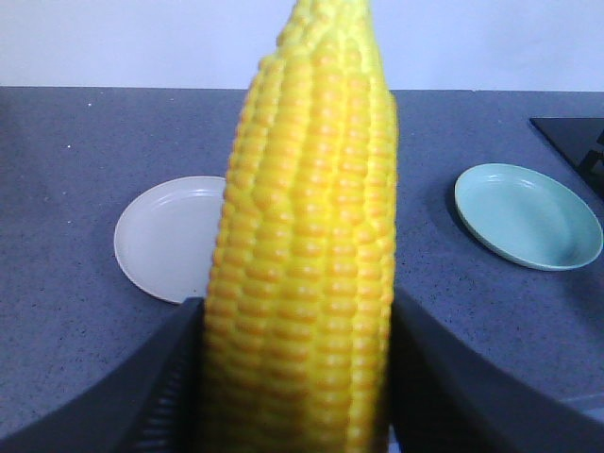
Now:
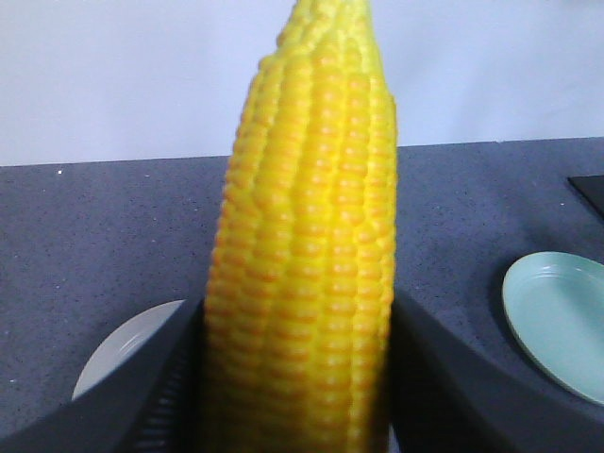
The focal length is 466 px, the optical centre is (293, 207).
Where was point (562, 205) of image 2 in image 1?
[521, 138]
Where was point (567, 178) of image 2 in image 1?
[529, 119]
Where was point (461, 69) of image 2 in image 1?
[437, 19]
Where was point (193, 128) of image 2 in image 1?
[210, 62]
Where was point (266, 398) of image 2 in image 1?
on the gripper
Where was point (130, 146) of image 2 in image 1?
[158, 76]
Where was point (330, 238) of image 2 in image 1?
moved
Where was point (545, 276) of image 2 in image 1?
[495, 182]
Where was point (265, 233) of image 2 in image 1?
moved
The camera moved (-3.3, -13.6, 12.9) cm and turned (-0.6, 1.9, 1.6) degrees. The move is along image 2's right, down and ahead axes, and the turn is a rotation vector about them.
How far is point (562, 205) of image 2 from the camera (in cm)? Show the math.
Same point in image 1: (521, 138)
Lens distortion: small
Corrected for the turn = (521, 138) rotated by (0.6, -1.9, -1.6) degrees = (500, 128)
Disparity in y = 128 − 205 = -77 px
Pixels from centre = 128 − 207 = -79 px
Depth = (focal length × move down − pixels from centre × move ahead) ÷ disparity = (466 × (-13.6) − (-79) × 12.9) ÷ (-77) = (-6337.6 − (-1019.1)) ÷ (-77) = -5318.5 ÷ (-77) = 69.1 cm
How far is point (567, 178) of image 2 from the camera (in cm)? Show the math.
Same point in image 1: (529, 119)
Lens distortion: small
Corrected for the turn = (529, 119) rotated by (0.6, -1.9, -1.6) degrees = (508, 109)
Disparity in y = 109 − 178 = -69 px
Pixels from centre = 109 − 207 = -98 px
Depth = (focal length × move down − pixels from centre × move ahead) ÷ disparity = (466 × (-13.6) − (-98) × 12.9) ÷ (-69) = (-6337.6 − (-1264.2)) ÷ (-69) = -5073.4 ÷ (-69) = 73.5 cm
